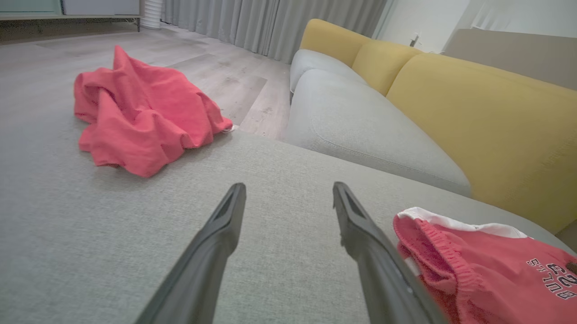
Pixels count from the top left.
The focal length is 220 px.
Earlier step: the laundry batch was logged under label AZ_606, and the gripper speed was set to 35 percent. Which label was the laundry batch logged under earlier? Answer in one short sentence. The laundry batch was logged under label AZ_606.
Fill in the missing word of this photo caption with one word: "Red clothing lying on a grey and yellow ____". Sofa
What's the range from the camera to the surface at 151,18? Tell me briefly. About 250.8 centimetres from the camera.
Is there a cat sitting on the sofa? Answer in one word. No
What depth does the camera see the grey sofa seat @ 360,126 at? Tell me briefly. Roughly 67.9 centimetres.
Estimate the distance from the camera to the surface at 487,275. Answer in a sentence. It's roughly 20.2 centimetres from the lens.
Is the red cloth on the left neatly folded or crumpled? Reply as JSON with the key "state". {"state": "crumpled"}
